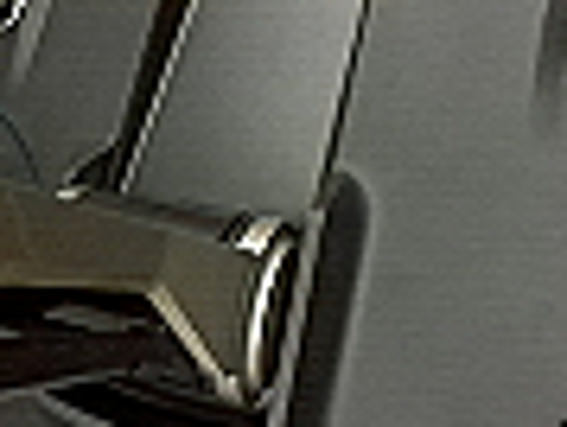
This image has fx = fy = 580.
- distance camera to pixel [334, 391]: 15.3 inches
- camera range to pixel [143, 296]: 11.6 inches
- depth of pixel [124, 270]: 9.6 inches
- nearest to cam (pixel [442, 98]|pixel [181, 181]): Pixel [442, 98]
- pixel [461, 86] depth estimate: 16.9 inches
